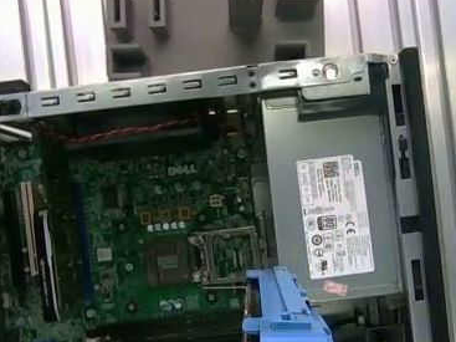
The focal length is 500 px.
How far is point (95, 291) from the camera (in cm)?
45.8
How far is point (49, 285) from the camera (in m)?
0.39
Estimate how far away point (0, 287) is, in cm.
45.5
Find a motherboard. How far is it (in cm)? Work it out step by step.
Pixel: (128, 253)
Edges: (0, 272), (260, 249)
Size in pixels = √((260 - 0)² + (272 - 249)²) = 261 px
Physical size ≈ 24.4 cm
Depth = focal length × physical size / size in pixels = 500 × 24.4 / 261 = 46.7 cm
